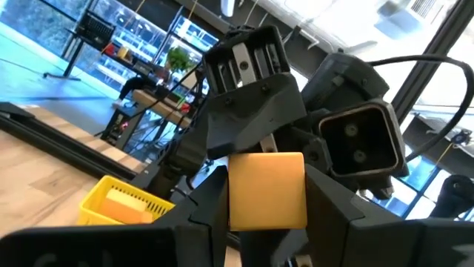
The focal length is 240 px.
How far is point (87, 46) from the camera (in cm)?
385.9
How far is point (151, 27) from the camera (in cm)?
368.3
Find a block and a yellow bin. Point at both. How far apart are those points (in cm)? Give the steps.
Block: pixel (267, 192), depth ~ 9.1 cm
Yellow bin: pixel (158, 206), depth ~ 44.2 cm
Offset in the image plane ~ 19.3 cm
Depth offset = 44.2 - 9.1 = 35.1 cm
Distance = sqrt(offset in the image plane**2 + depth offset**2) = sqrt(19.3**2 + 35.1**2) = 40.1 cm
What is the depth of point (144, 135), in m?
2.570
